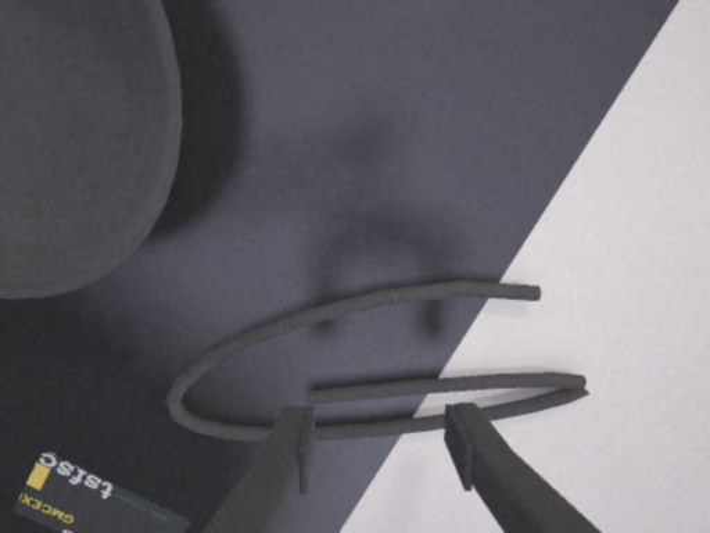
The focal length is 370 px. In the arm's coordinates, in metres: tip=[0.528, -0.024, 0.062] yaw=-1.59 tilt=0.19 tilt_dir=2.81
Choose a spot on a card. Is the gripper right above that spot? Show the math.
Card: at (89, 503)
Spot straight below the gripper: (378, 367)
Error right in the picture: about -0.156 m
Error up in the picture: about -0.089 m
Picture right, in the arm's axes = (cos(yaw), sin(yaw)) = (cos(-1.59), sin(-1.59)) = (-0.019, -1.000)
Picture up, in the arm's axes = (-sin(yaw), cos(yaw)) = (1.000, -0.019)
Move = error right * picture right + error up * picture up = -0.156 * (-0.019, -1.000) + (-0.089) * (1.000, -0.019) = (-0.086, 0.158) m
Goal = tip + move = (0.528, -0.024) + (-0.086, 0.158) = (0.442, 0.134) m
Length of the move = sqrt((-0.086)^2 + 0.158^2) = 0.180 m
Lined up (within 0.02 m)? 0.180 >= 0.02, so no
